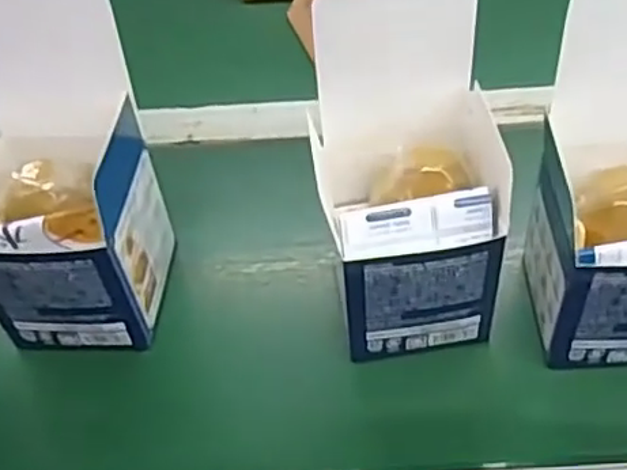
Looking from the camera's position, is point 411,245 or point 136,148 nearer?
point 411,245

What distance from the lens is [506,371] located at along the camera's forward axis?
1.477 ft

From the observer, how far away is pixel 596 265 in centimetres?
35.0

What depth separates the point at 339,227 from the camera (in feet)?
1.221

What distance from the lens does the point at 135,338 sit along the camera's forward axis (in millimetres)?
442

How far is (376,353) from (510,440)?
4.29 inches

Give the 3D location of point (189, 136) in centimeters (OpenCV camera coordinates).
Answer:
(-8.9, -7.2, 56.2)

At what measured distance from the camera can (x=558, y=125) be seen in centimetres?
38.7

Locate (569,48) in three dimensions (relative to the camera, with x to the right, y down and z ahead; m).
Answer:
(0.121, -0.089, 0.358)

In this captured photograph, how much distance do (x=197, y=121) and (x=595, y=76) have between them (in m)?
0.299

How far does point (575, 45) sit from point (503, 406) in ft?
0.708

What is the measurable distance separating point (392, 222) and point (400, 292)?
0.038 metres

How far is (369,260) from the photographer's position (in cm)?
37.2

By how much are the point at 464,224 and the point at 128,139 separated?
180 millimetres

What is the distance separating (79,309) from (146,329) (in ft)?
0.136

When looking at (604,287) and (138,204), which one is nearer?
(604,287)

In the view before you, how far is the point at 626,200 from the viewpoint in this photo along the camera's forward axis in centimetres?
37.4

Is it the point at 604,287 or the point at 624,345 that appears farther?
the point at 624,345

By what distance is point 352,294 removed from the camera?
385 mm

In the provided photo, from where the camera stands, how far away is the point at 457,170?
40.1 centimetres

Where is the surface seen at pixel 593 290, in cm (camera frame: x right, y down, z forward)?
(13.5, 2.7, 36.5)
